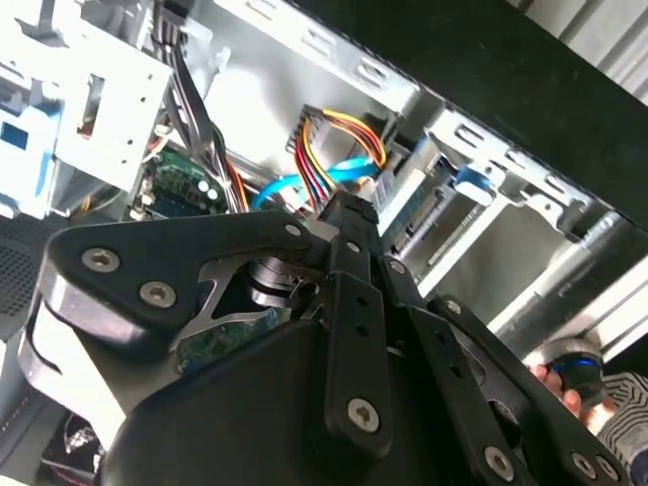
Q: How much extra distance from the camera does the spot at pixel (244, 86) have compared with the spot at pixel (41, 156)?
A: 15cm
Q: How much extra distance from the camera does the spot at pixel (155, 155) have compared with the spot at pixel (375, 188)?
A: 8cm
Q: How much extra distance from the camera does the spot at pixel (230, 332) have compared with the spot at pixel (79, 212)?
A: 9cm
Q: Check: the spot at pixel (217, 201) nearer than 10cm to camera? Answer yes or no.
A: no
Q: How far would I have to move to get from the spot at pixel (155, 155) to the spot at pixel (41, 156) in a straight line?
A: 16cm
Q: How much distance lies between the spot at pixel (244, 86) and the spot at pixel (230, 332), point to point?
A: 25cm
